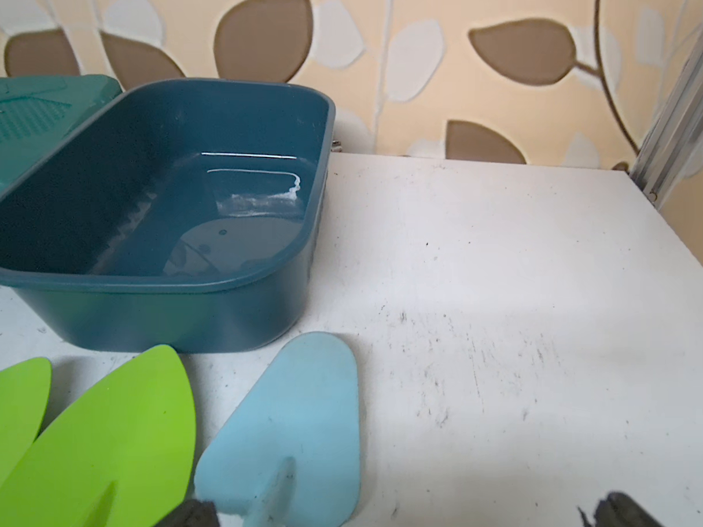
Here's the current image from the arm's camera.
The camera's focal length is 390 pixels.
(1) Can you confirm the light blue shovel at (289, 429) lies to the right of the end effector?
Solution: No.
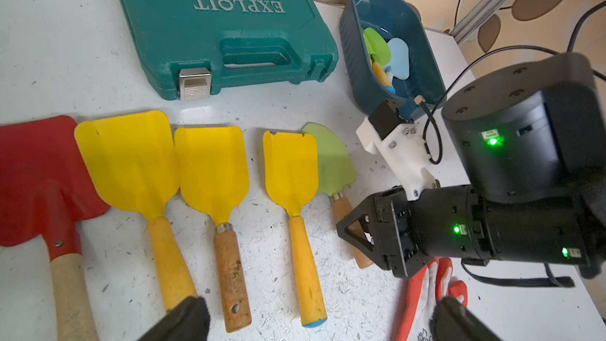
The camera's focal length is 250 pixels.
(2) Can you confirm the broad yellow shovel at (130, 160) lies to the right of the end effector?
Solution: No.
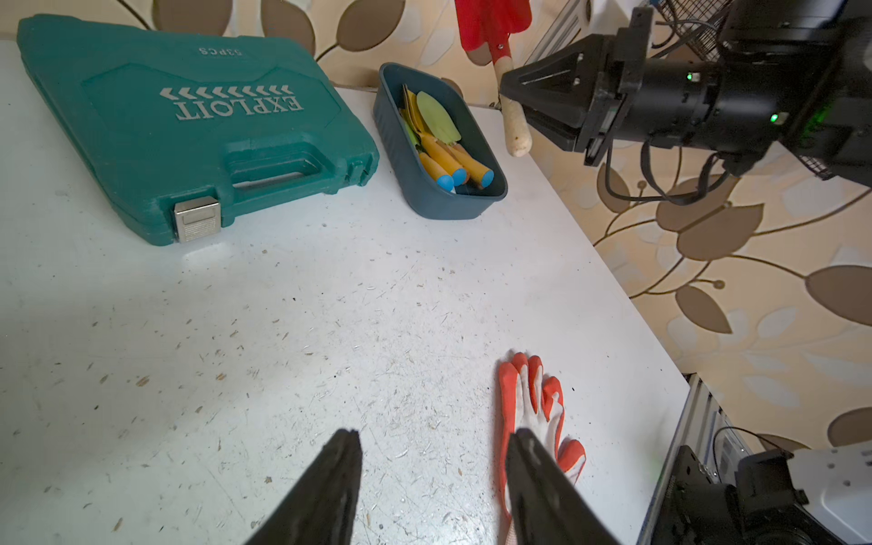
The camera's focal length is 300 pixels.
(3) Can you confirm the storage box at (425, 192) lies to the right of the end effector?
Solution: No.
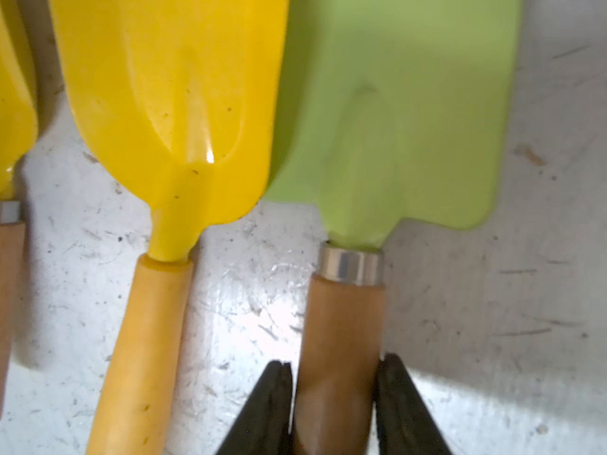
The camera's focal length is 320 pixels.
(4) Can you confirm the slim yellow shovel at (171, 70) lies to the right of the end effector?
Solution: No.
